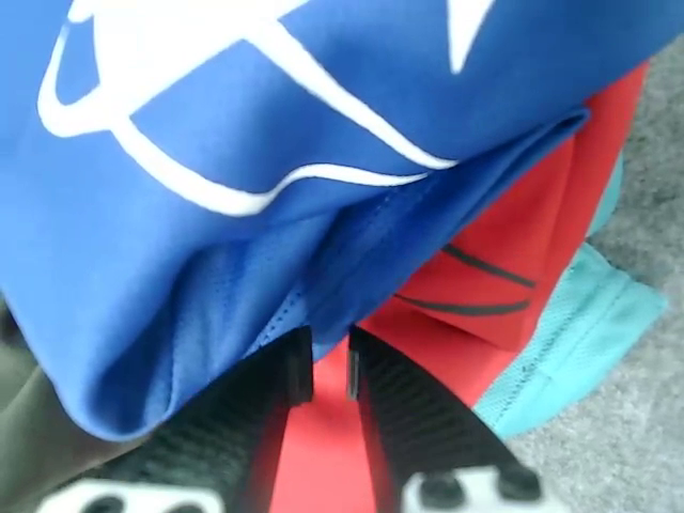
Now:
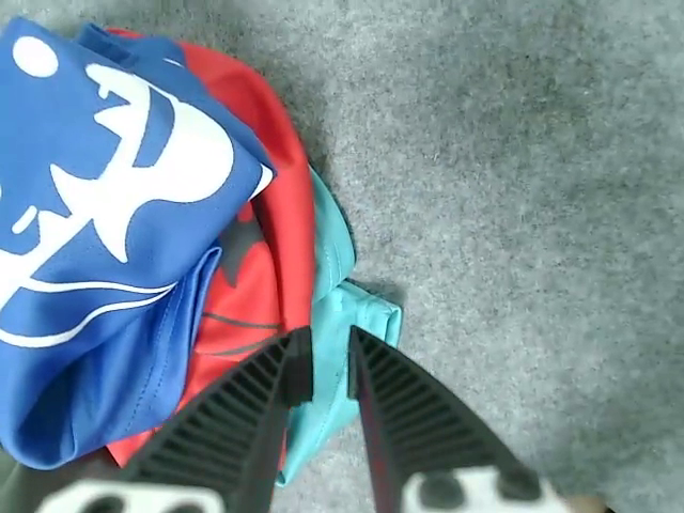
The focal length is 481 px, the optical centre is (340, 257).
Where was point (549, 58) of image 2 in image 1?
out of view
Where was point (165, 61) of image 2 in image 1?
out of view
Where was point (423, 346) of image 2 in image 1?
[653, 363]
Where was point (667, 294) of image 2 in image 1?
out of view
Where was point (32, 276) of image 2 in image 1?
[279, 24]
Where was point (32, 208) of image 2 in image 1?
out of view
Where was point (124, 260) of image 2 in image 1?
[451, 69]
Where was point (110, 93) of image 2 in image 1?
out of view
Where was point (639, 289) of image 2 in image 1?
out of view
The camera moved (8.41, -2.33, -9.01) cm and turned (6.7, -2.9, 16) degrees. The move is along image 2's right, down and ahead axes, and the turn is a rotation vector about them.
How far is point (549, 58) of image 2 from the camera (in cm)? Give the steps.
Same point in image 1: out of view, so can't triangulate
Depth by eye ≈ 22.4 cm
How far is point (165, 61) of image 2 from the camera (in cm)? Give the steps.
Same point in image 1: out of view, so can't triangulate
Depth by eye ≈ 18.8 cm
